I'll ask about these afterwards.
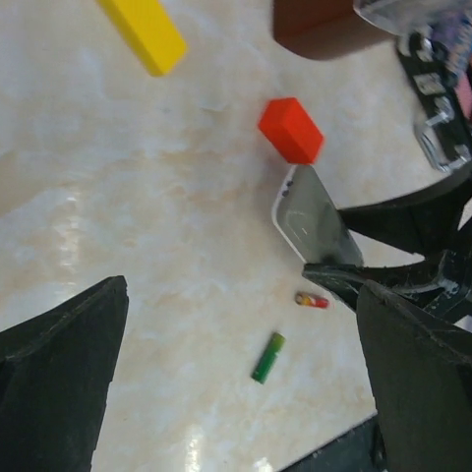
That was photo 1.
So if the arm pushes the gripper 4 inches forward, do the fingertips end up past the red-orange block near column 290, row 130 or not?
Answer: No
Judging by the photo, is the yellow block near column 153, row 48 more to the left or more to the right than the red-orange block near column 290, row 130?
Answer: Left
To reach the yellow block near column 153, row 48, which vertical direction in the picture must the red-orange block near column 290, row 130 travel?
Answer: Up
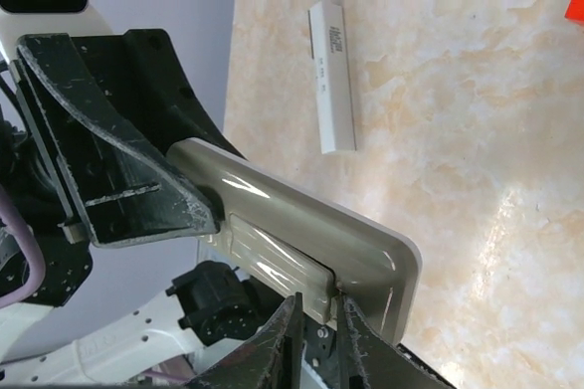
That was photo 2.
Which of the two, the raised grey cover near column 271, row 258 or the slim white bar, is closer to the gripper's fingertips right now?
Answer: The raised grey cover
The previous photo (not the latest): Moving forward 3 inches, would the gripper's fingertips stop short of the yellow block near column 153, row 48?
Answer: Yes
